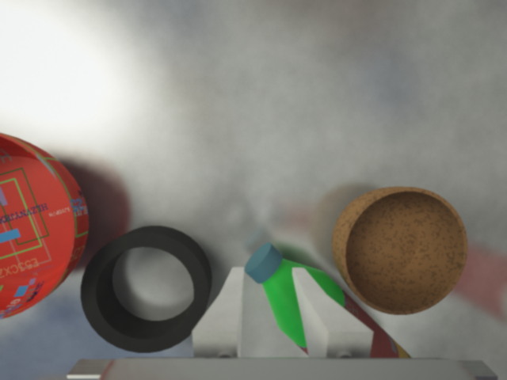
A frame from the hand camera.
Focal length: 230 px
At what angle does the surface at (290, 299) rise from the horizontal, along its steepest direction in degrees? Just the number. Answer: 26
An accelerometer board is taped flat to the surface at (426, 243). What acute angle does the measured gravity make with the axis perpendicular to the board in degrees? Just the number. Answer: 66
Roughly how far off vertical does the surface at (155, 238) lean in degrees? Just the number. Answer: 89
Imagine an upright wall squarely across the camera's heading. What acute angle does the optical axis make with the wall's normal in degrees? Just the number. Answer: 85
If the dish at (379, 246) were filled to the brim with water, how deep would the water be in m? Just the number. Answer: 0.04
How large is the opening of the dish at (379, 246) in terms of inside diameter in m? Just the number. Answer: 0.09
